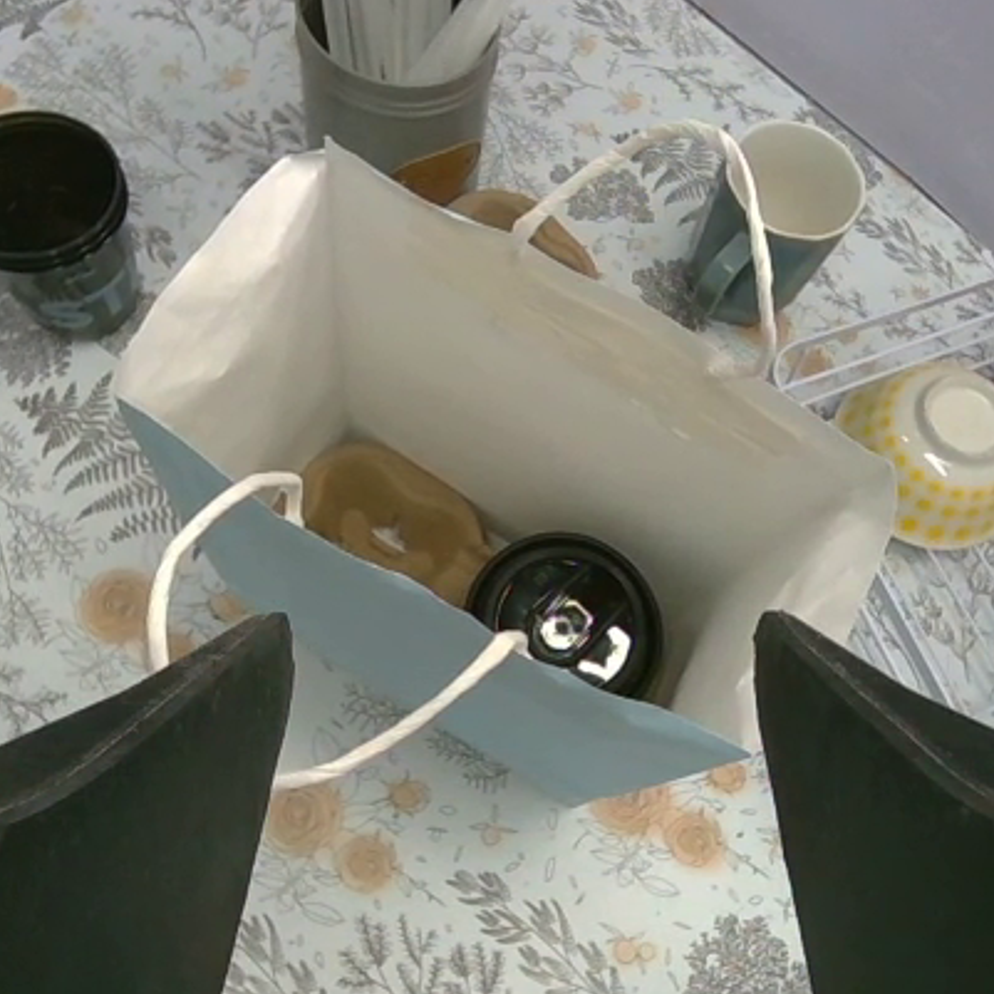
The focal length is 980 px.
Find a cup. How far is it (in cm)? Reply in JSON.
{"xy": [28, 184], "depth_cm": 51.8}
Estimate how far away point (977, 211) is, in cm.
70.6
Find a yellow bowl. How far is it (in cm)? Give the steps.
Pixel: (938, 420)
Edges: (902, 371), (988, 536)
Size in the image = sqrt((988 - 902)^2 + (536 - 371)^2) = 186 px
True size: about 10.9 cm
Depth = focal length * true size / size in the image = 980 * 10.9 / 186 = 57.4 cm
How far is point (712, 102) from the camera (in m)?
0.705
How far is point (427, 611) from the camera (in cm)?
28.2
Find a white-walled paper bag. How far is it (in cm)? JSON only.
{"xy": [343, 308], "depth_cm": 39.4}
